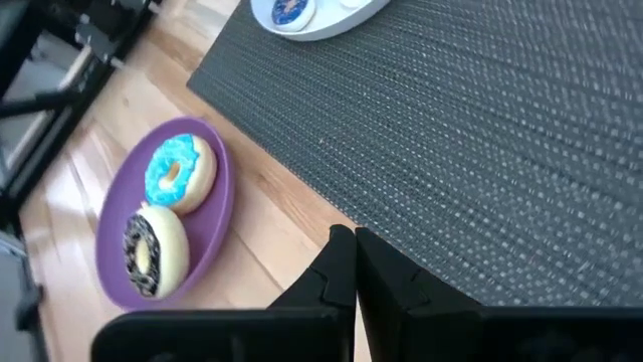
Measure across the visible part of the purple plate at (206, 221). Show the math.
Real span: about 18.9 cm
Opposite edges: (124, 307), (206, 123)
Apparent span = sqrt((206 - 124)^2 + (307 - 123)^2) = 201 px
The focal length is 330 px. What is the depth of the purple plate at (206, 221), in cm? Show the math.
Depth = focal length * real span / apparent span = 330 * 18.9 / 201 = 31.0 cm
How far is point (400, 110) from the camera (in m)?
0.251
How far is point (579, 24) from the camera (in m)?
0.207
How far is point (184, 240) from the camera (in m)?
0.274
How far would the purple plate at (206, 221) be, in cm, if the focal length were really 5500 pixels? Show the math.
Depth = focal length * real span / apparent span = 5500 * 18.9 / 201 = 517.2 cm
